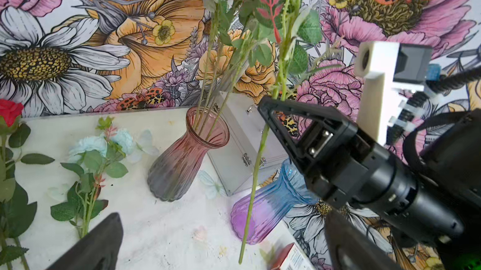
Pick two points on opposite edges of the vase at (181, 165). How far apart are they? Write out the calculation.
Real span ~ 22.7 cm
Edge pixels: (160, 199), (216, 113)
Span in pixels = sqrt((216 - 160)**2 + (199 - 113)**2) = 103 px
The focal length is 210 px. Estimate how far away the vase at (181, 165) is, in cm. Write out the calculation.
Depth = focal length * real span / span in pixels = 210 * 22.7 / 103 = 46.3 cm
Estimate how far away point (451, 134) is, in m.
0.18
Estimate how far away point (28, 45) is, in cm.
36.8
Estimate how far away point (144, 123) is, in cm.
62.6
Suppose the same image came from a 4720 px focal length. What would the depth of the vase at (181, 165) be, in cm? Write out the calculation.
Depth = focal length * real span / span in pixels = 4720 * 22.7 / 103 = 1040.2 cm
